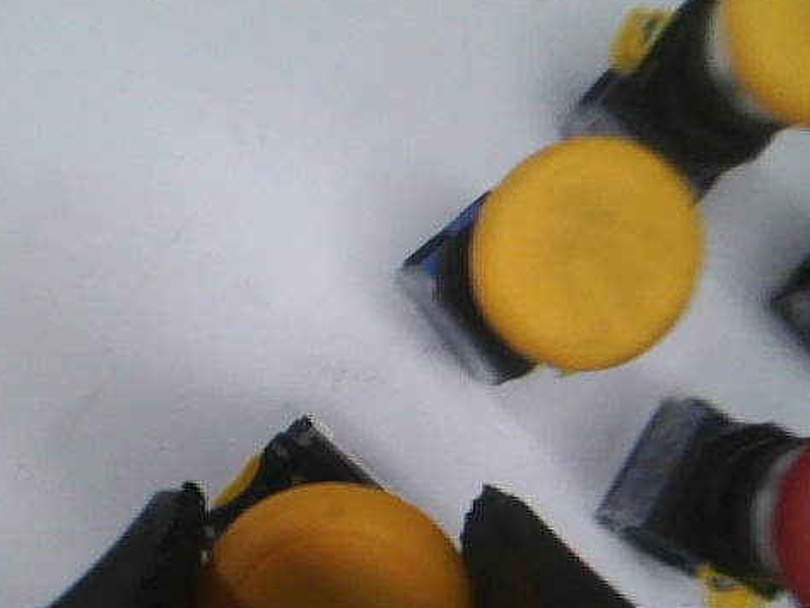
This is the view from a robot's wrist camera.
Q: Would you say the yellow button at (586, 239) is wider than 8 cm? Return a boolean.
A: false
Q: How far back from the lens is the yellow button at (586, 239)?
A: 13.7 cm
